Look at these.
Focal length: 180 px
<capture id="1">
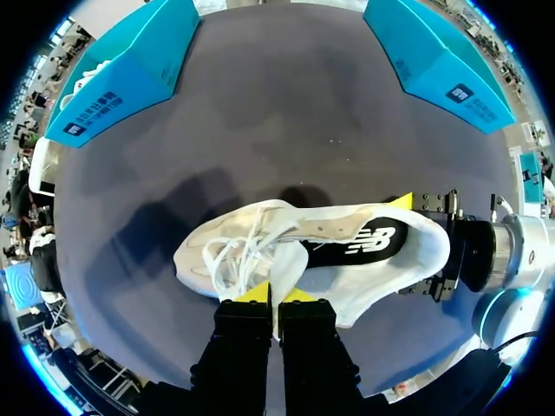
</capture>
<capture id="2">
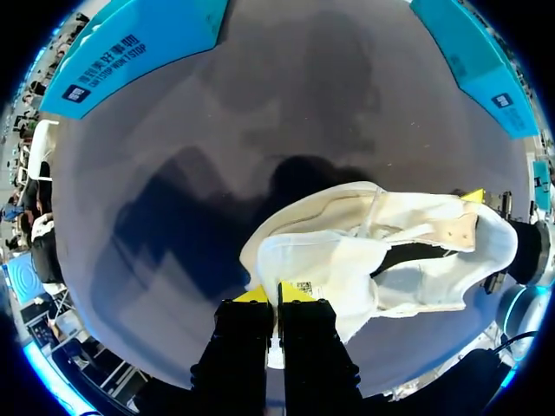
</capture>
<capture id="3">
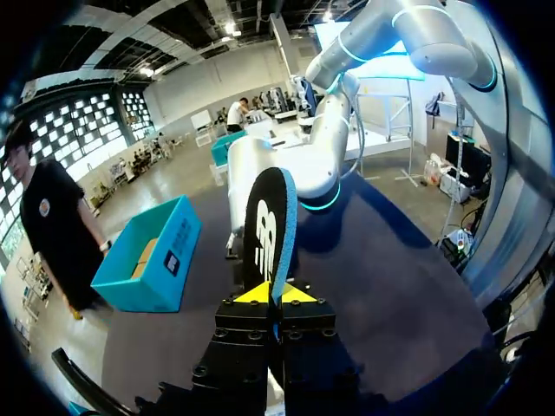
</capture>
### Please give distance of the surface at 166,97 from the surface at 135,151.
110.0 inches

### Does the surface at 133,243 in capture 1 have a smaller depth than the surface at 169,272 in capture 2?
no

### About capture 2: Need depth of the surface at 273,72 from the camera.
6.3 inches

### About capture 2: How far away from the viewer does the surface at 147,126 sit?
6.9 inches

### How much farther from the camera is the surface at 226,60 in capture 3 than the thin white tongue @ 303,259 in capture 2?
207.9 inches

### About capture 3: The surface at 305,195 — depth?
12.2 inches

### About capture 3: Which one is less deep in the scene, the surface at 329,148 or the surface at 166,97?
the surface at 329,148

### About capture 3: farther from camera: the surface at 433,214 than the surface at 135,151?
no

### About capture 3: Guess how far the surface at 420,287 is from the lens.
10.3 inches

